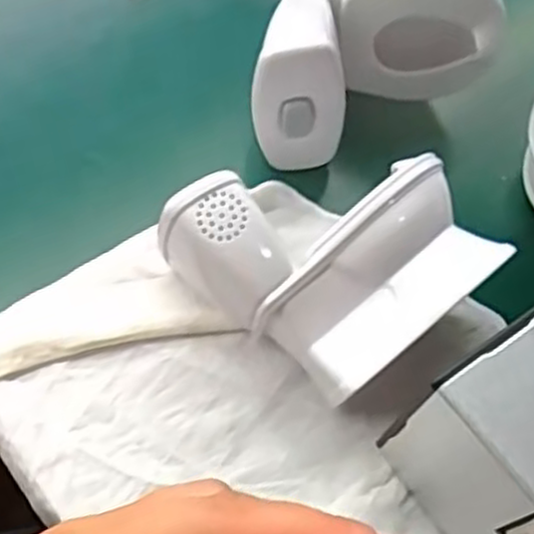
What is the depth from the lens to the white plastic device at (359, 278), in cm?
31.0
